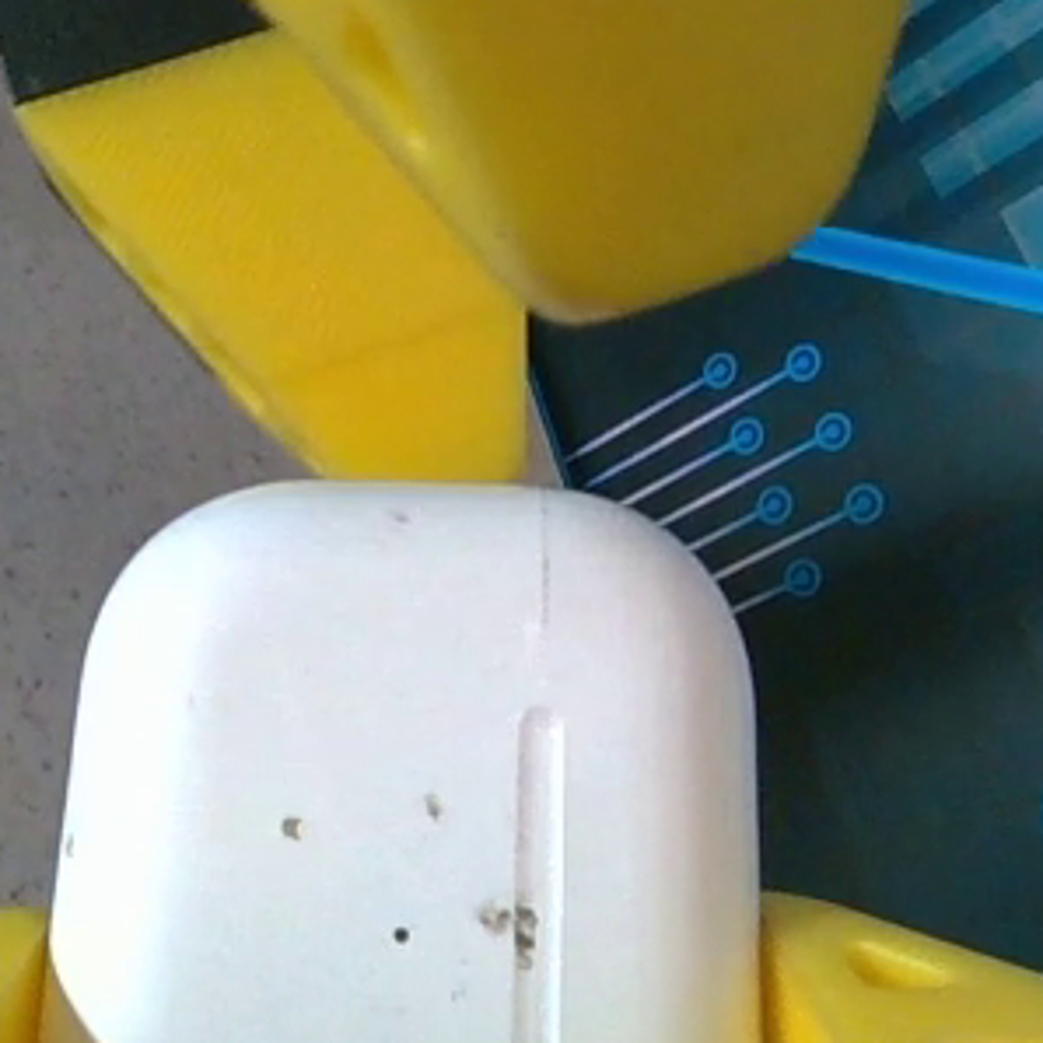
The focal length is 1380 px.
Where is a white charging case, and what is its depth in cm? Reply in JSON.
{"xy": [404, 1013], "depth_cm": 7.6}
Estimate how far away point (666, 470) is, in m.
0.678
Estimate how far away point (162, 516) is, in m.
0.480
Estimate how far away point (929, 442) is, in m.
0.590
